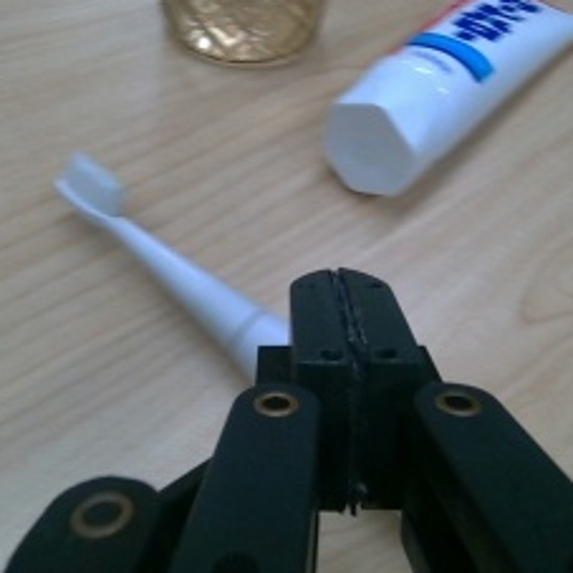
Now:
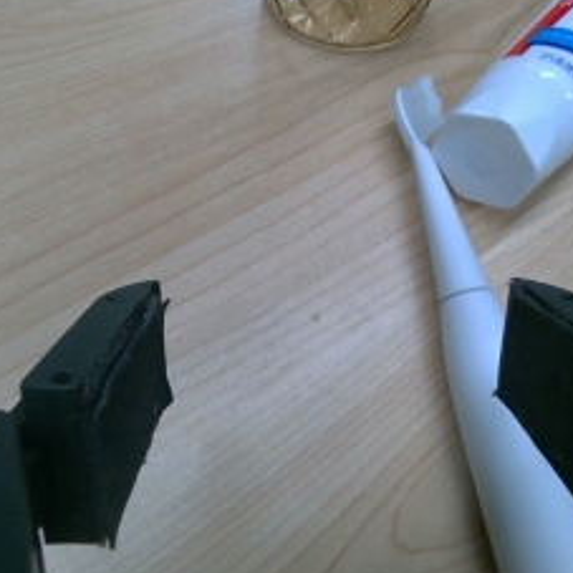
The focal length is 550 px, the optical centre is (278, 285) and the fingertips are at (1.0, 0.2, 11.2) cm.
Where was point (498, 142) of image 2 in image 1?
[376, 128]
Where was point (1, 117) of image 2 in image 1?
out of view
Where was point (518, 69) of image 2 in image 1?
[394, 65]
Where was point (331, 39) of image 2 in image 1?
[229, 56]
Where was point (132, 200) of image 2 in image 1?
[24, 204]
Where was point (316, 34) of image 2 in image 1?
[214, 51]
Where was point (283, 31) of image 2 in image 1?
[184, 52]
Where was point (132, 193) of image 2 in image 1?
[24, 197]
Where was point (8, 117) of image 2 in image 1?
out of view
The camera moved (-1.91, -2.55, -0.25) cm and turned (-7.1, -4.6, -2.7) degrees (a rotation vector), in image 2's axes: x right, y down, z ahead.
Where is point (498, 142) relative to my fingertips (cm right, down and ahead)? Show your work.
Same point in image 1: (376, 128)
Lens distortion: small
Corrected for the turn = (376, 128) rotated by (7.1, 4.6, 2.7) degrees = (437, 54)
Shift in y = 54 − 142 = -88 px
Pixels from centre = 54 − 285 = -231 px
Depth = (focal length × move down − pixels from centre × move ahead) ÷ shift = (550 × (-2.55) − (-231) × (-0.25)) ÷ (-88) = (-1402.5 − 57.75) ÷ (-88) = -1460.25 ÷ (-88) = 16.6 cm
Right of the camera = (x − centre x) × depth ÷ focal length = (498 − 278) × 16.6 ÷ 550 = 6.6 cm
Down from the camera = (y − centre y) × depth ÷ focal length = (142 − 285) × 16.6 ÷ 550 = -4.3 cm
Offset = (right, down, depth) − fingertips = (6.6, -4.3, 16.6) − (1.0, 0.2, 11.2) = (5.6, -4.5, 5.4) cm
Between the fingers? no
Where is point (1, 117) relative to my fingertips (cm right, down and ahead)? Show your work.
Same point in image 1: out of view, so can't triangulate
Depth ≈ 20.3 cm
Right of the camera = (x − centre x) × depth ÷ focal length = (1 − 278) × 20.3 ÷ 550 = -10.2 cm
Down from the camera = (y − centre y) × depth ÷ focal length = (117 − 285) × 20.3 ÷ 550 = -6.2 cm
Offset = (right, down, depth) − fingertips = (-10.2, -6.2, 20.3) − (1.0, 0.2, 11.2) = (-11.2, -6.4, 9.1) cm
Between the fingers? no
